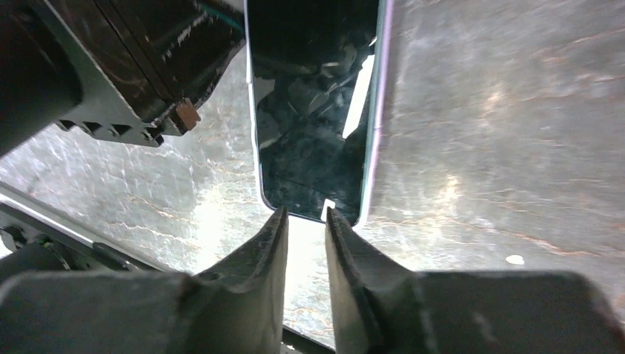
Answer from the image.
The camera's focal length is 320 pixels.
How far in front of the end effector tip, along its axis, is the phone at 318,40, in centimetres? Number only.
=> 7.9
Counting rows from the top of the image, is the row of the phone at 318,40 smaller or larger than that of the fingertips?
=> smaller
